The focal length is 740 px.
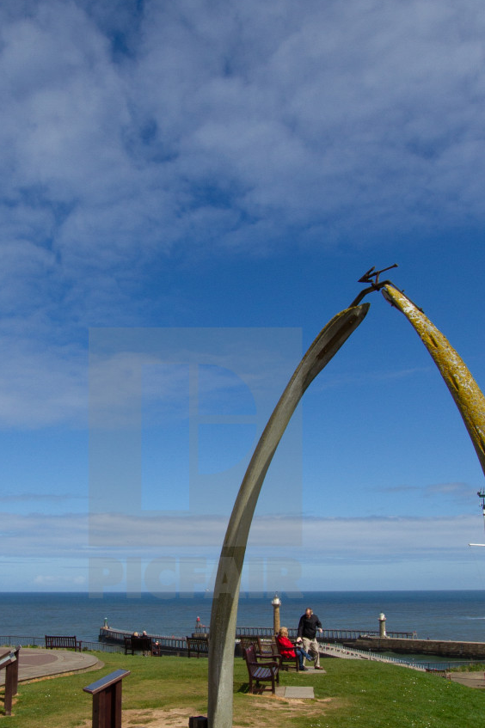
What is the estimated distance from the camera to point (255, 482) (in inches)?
262

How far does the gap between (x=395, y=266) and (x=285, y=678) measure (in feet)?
44.3

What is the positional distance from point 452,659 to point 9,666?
166 ft

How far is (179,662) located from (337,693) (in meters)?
8.29

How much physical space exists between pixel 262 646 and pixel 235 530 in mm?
13253

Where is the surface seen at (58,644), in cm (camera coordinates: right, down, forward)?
(-909, 1390, 3469)

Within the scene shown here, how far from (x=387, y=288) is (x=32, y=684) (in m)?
14.7

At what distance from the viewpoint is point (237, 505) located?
669 cm

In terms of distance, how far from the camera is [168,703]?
13.2 m

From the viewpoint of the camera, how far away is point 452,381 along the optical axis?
5287mm

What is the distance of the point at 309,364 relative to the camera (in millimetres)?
6399

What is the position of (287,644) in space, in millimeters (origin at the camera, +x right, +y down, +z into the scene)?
(1115, 7102, 18064)

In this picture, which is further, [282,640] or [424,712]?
[282,640]

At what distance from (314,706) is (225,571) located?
25.3 ft

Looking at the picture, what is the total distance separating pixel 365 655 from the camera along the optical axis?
35.2 meters

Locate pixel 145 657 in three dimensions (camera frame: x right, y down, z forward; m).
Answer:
(-3.34, 10.19, 24.40)

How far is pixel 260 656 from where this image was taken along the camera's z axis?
52.1 feet

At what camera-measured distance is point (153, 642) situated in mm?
36092

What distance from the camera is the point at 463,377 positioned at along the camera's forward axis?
5.27m
